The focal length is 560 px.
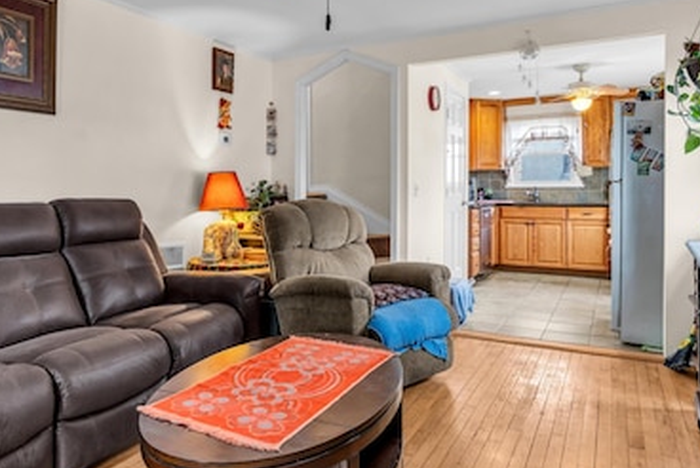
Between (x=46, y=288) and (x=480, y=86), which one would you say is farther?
(x=480, y=86)

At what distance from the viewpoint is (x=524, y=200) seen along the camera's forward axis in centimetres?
808

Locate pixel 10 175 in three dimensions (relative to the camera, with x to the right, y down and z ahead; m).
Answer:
(-1.84, -0.31, 2.79)

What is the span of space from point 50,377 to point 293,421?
1.05 m

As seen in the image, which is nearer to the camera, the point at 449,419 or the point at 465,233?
the point at 449,419

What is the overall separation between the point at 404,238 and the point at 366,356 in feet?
8.85

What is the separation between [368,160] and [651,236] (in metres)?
2.13

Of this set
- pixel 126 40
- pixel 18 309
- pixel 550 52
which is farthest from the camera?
pixel 550 52

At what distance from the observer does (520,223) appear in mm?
7662

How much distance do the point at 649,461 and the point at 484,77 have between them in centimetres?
436

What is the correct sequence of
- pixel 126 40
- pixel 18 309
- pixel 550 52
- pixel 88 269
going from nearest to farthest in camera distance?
pixel 18 309 → pixel 88 269 → pixel 126 40 → pixel 550 52

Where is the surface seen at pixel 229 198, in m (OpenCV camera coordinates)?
(-0.90, -0.26, 4.01)

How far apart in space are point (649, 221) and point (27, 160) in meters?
4.09

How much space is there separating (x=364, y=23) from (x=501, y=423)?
2.81 meters

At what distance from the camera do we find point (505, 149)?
8.19 m

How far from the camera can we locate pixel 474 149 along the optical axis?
7639mm

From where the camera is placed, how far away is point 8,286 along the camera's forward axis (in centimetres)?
240

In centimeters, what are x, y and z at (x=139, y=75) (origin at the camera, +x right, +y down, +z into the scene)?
(-145, -110, 362)

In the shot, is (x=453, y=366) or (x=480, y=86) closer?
(x=453, y=366)

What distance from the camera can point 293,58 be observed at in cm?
500

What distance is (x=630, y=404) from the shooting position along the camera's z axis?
324 cm

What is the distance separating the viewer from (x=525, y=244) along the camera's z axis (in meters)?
7.66

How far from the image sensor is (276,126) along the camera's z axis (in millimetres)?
5081
